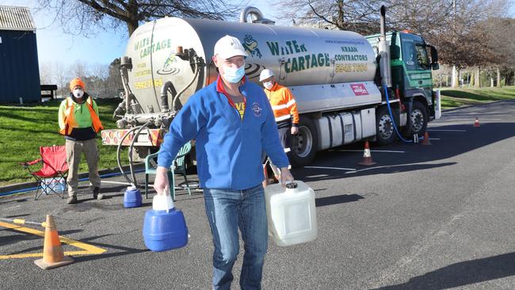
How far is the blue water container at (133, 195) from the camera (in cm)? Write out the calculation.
Edge pixels: (132, 185), (132, 207)
Real span ≈ 33.0 cm
Span in the image = 207 - 185 = 22 px
Focal length ≈ 440 px
Depth = focal length * real span / span in the image = 440 * 33.0 / 22 = 660.0 cm
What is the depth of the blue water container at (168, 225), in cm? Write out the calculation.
Edge pixels: (165, 192), (165, 251)
Real span ≈ 38.8 cm
Span in the image = 251 - 192 = 59 px
Depth = focal length * real span / span in the image = 440 * 38.8 / 59 = 289.4 cm
